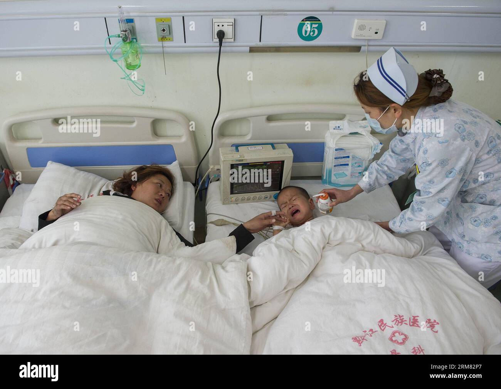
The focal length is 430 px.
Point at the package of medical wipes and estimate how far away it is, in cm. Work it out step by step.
Location: (347, 152)
Opposite edges: (335, 185), (360, 121)
Span in the image = sqrt((360 - 335)^2 + (185 - 121)^2) = 69 px
True span ≈ 31.1 cm
Depth = focal length * true span / span in the image = 430 * 31.1 / 69 = 193.8 cm
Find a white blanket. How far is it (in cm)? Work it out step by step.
Location: (125, 230)
Opposite edges: (33, 235), (236, 245)
Span in the image = sqrt((236 - 33)^2 + (245 - 235)^2) = 203 px
True span ≈ 75.6 cm
Depth = focal length * true span / span in the image = 430 * 75.6 / 203 = 160.1 cm
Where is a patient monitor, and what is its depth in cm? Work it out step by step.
Location: (254, 172)
Opposite edges: (219, 185), (292, 158)
Span in the image = sqrt((292 - 219)^2 + (185 - 158)^2) = 78 px
True span ≈ 33.5 cm
Depth = focal length * true span / span in the image = 430 * 33.5 / 78 = 184.7 cm
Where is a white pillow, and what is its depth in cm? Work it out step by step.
Location: (56, 188)
Opposite edges: (21, 215), (91, 173)
Span in the image = sqrt((91 - 21)^2 + (215 - 173)^2) = 82 px
True span ≈ 35.4 cm
Depth = focal length * true span / span in the image = 430 * 35.4 / 82 = 185.6 cm
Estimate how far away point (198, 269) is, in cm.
143.5
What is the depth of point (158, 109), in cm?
189.5
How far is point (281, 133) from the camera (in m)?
1.97
